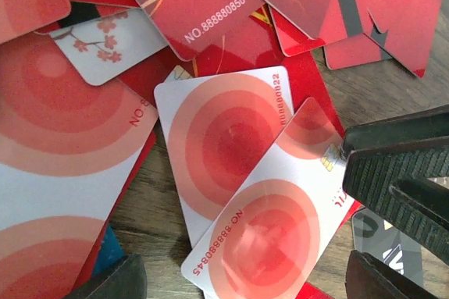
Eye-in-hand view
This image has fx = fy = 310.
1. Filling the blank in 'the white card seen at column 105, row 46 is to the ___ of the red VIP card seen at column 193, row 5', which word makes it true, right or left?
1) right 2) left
2)
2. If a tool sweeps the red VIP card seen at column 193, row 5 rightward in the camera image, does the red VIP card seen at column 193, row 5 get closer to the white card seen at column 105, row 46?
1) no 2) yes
1)
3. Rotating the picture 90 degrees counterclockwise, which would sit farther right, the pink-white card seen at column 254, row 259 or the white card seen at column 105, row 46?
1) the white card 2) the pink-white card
2)
